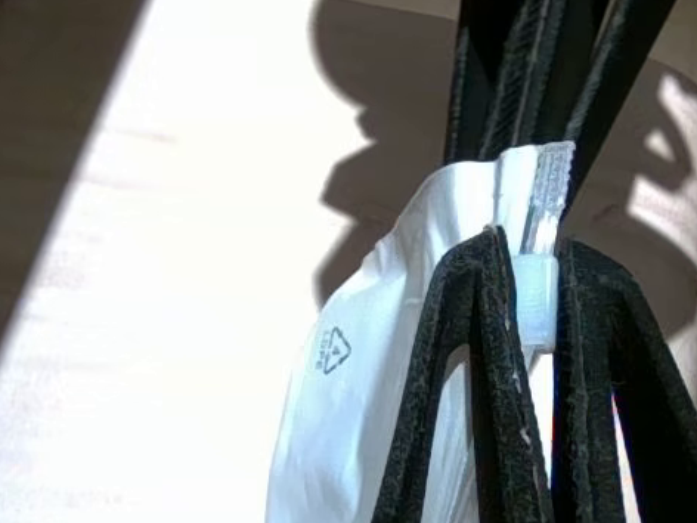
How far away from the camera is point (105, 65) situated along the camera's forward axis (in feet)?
1.111

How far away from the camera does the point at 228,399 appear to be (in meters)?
0.281

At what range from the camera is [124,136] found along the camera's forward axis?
1.065 ft

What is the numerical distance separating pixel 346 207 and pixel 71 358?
0.094 meters

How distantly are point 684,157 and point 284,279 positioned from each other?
5.59 inches

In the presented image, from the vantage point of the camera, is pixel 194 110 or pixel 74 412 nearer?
pixel 74 412

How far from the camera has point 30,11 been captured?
0.350 m

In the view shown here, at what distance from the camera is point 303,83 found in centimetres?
33.4

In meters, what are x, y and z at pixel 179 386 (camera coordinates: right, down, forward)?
(-0.048, 0.036, 0.283)

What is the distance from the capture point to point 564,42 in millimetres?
141

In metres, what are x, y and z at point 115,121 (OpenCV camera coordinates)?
(-0.076, -0.046, 0.327)

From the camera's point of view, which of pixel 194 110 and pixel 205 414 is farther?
pixel 194 110

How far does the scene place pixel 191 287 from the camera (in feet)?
0.978

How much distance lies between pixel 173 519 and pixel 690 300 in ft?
0.557

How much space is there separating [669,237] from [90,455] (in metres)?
0.189

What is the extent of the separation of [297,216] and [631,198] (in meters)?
0.109

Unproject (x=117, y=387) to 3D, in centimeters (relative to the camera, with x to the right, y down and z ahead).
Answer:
(-6.6, 3.6, 28.3)

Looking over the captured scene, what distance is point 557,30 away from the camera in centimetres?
14.0

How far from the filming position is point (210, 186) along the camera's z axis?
0.315 metres

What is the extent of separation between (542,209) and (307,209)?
0.195 meters

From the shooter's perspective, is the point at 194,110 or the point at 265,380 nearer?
the point at 265,380
